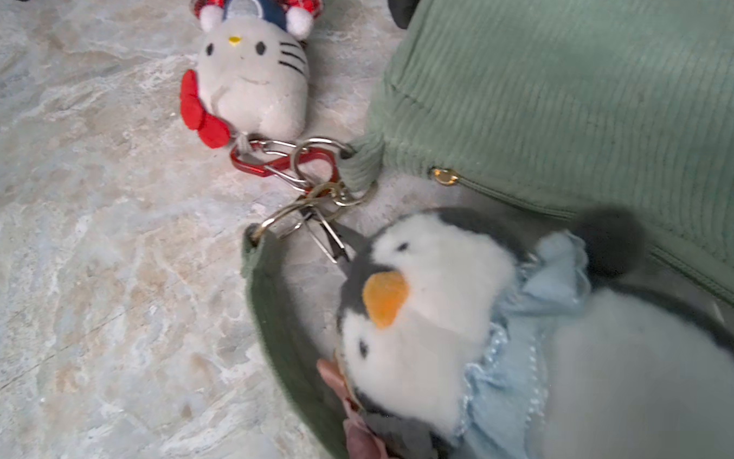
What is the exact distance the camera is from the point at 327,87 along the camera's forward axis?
180 mm

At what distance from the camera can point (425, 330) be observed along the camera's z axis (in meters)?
0.099

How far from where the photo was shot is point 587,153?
0.549 feet

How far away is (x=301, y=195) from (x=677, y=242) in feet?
0.512

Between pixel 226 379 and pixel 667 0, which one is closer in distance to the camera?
pixel 226 379

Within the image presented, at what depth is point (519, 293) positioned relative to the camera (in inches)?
3.69

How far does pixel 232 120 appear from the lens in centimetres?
16.6

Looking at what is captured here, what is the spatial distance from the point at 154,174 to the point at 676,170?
0.235 metres

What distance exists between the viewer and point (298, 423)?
14.0 cm

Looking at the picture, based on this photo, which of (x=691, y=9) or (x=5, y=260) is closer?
(x=5, y=260)

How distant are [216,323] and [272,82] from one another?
101 mm

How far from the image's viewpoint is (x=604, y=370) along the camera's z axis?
0.086 m

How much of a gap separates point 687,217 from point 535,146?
0.211ft

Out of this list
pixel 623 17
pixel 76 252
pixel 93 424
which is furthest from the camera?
pixel 623 17

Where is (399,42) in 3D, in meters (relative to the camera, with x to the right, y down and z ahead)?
(0.016, -0.088, 0.186)

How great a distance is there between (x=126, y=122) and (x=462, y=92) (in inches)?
6.67

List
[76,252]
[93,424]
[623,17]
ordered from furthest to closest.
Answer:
[623,17] → [76,252] → [93,424]

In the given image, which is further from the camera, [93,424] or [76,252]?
[76,252]

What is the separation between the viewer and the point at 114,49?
193mm

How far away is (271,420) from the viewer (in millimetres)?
141

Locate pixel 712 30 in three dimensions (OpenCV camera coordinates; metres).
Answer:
(0.164, -0.088, 0.186)

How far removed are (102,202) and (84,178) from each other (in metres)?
0.017

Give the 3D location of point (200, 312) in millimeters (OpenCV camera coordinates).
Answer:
(-72, 33, 153)
